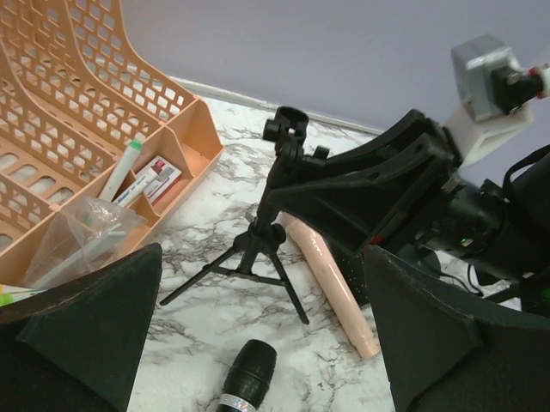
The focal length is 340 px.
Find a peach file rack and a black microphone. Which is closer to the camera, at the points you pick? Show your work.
Peach file rack: pixel (73, 51), depth ≈ 37.5 cm
Black microphone: pixel (251, 371), depth ≈ 33.1 cm
Depths: 33.1 < 37.5
Closer to the camera: black microphone
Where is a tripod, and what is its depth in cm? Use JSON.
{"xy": [264, 235], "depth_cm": 29.7}
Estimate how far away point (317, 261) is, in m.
0.471
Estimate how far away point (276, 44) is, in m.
0.597
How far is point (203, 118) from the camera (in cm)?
47.4
